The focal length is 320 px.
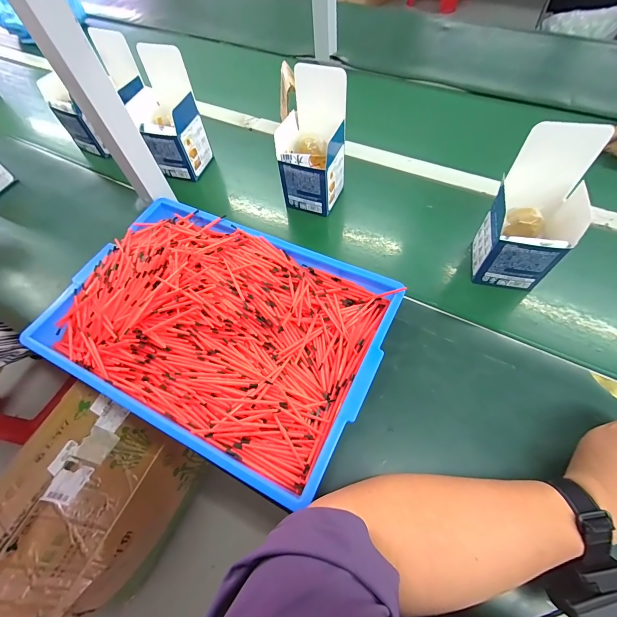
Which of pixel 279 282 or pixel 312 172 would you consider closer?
pixel 279 282

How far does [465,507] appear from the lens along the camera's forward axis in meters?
0.263

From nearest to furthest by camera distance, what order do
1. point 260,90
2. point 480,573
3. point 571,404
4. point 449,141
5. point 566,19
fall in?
point 480,573, point 571,404, point 449,141, point 260,90, point 566,19

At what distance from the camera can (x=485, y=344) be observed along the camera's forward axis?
40.5 cm

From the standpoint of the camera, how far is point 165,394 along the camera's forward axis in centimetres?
37.4

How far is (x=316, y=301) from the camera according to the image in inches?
17.15

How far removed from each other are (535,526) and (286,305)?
1.080 ft

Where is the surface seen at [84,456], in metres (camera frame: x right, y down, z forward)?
(-0.462, 0.306, 0.653)

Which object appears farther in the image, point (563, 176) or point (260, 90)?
point (260, 90)

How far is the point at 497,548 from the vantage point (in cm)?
24.8

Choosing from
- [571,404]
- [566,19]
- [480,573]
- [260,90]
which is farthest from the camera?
[566,19]

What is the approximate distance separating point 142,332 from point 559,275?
0.792m

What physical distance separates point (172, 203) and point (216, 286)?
0.685 feet

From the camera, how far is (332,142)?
515 mm

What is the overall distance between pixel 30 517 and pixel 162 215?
618mm

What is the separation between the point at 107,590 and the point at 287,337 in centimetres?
91.4

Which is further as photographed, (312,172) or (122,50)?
(122,50)

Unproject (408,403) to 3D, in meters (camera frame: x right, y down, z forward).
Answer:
(0.121, 0.117, 0.386)

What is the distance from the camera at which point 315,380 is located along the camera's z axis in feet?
1.278

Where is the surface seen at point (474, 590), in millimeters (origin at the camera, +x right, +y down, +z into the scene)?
(128, 218, 239)

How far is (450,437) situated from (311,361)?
0.187 m

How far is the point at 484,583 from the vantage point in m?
0.241

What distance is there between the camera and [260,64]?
919 millimetres
